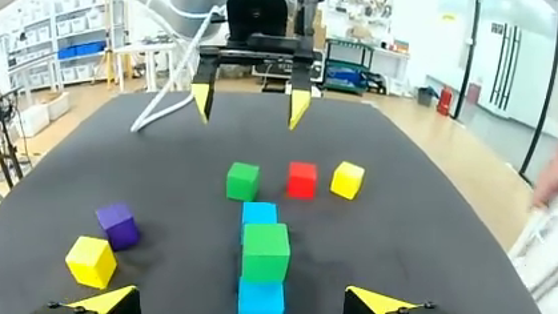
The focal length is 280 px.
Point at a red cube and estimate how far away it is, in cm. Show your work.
Location: (301, 172)
Edge pixels: (302, 162), (302, 198)
Size in the image = 198 − 162 = 36 px
Real size ≈ 4.2 cm
Depth = focal length × real size ÷ size in the image = 280 × 4.2 ÷ 36 = 32.7 cm
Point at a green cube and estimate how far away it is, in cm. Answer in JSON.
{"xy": [265, 256], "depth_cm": 17.4}
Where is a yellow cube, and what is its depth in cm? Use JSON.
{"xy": [91, 261], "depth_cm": 18.8}
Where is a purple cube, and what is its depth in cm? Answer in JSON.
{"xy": [117, 222], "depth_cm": 22.8}
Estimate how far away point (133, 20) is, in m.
3.352
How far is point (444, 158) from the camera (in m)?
2.214
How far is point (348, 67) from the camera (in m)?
3.633
